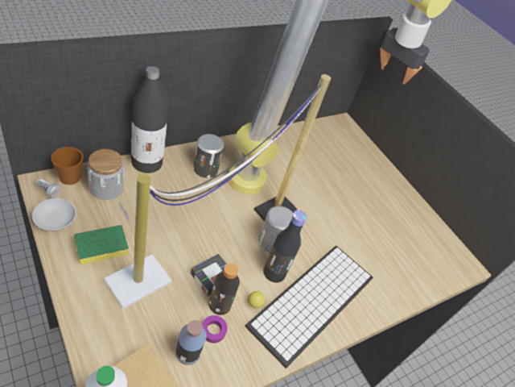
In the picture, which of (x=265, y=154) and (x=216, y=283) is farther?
(x=265, y=154)

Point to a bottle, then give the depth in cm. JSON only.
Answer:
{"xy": [149, 123], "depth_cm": 117.8}

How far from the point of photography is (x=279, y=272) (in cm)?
112.5

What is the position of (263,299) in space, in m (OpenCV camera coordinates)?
(0.014, 0.246, 1.086)

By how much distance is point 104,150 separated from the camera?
3.883ft

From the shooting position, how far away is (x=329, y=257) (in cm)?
123.0

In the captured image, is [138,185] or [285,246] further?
[285,246]

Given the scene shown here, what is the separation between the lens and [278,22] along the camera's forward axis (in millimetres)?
3934

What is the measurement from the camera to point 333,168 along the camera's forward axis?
4.907 feet

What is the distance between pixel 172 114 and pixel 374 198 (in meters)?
0.658

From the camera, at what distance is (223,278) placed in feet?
3.238

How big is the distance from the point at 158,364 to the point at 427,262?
793 mm

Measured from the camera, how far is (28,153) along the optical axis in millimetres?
1175

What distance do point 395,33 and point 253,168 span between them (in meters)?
0.545

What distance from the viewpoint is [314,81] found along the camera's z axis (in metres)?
1.497

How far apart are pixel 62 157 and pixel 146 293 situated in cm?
44.2

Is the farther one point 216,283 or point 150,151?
point 150,151

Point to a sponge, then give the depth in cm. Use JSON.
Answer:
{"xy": [100, 244], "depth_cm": 109.3}

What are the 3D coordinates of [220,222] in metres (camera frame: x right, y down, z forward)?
(-0.098, 0.079, 1.250)
